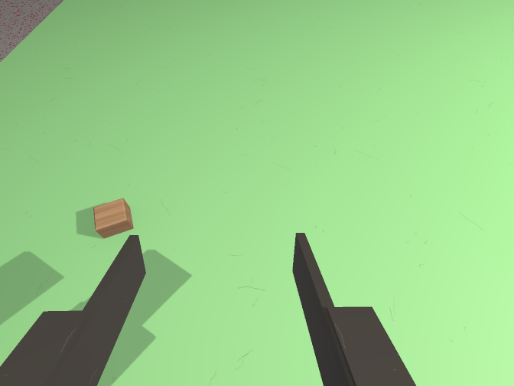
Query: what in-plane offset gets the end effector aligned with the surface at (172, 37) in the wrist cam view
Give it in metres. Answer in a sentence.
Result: The gripper is lined up with the surface at (172, 37) once it moves 0.078 m left and 0.117 m up.
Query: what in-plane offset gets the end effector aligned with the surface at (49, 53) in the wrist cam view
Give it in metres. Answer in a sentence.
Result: The gripper is lined up with the surface at (49, 53) once it moves 0.240 m left and 0.097 m up.
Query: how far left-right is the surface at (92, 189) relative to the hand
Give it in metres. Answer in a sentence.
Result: The side-to-side move that centers the gripper on the surface at (92, 189) is 0.112 m left.
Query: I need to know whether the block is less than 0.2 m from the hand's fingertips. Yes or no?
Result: Yes
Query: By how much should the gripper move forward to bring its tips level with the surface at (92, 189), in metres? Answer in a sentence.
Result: The surface at (92, 189) lies ahead of the gripper tips, along the gripper axis, by 0.102 m.
